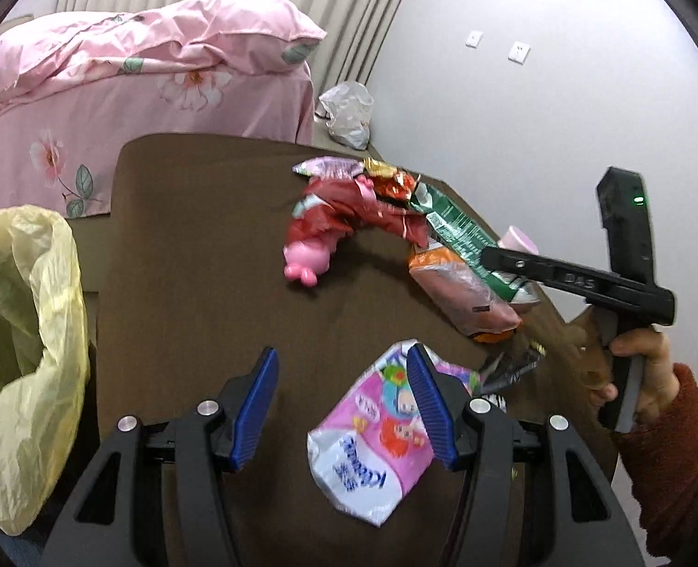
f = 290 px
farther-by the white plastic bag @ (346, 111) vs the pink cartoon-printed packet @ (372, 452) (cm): 143
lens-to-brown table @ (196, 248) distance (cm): 17
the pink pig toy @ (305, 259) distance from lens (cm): 18
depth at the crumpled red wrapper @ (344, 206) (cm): 20
